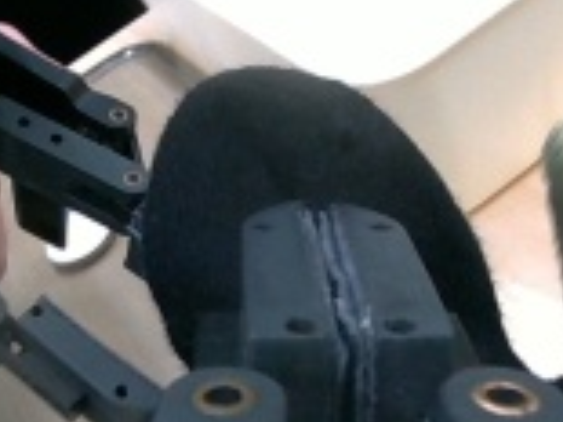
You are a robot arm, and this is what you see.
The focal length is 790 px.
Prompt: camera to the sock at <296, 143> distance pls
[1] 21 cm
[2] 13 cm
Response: 2

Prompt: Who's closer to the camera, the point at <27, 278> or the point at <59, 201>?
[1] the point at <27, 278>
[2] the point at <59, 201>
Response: 2

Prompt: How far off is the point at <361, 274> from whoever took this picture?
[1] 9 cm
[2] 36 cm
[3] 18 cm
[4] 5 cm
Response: 1

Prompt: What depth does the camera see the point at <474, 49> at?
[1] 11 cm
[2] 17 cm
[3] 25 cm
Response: 3

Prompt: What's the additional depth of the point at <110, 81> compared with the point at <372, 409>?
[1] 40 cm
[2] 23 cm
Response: 1

